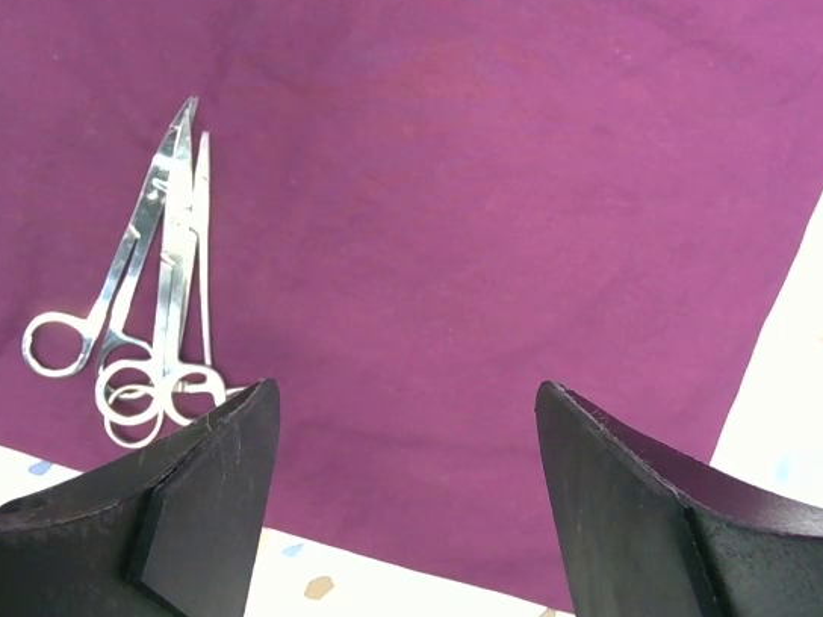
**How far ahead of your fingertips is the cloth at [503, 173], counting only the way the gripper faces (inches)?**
6 in

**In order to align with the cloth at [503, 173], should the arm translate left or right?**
right

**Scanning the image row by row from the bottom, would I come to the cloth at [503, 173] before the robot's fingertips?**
no

